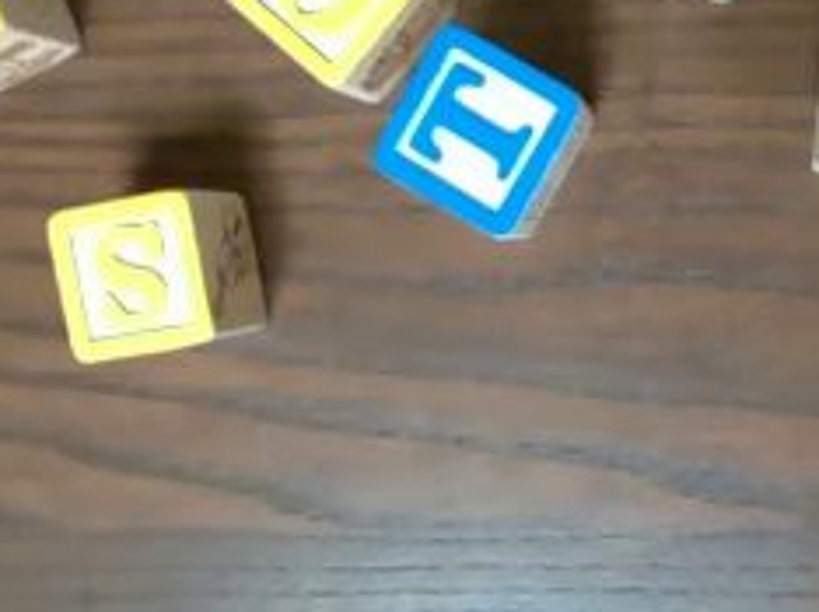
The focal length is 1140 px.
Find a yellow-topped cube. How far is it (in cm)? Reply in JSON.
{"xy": [162, 288], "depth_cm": 21.9}
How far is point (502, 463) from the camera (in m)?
0.24
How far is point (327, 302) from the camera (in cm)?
24.7
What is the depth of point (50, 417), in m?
0.26
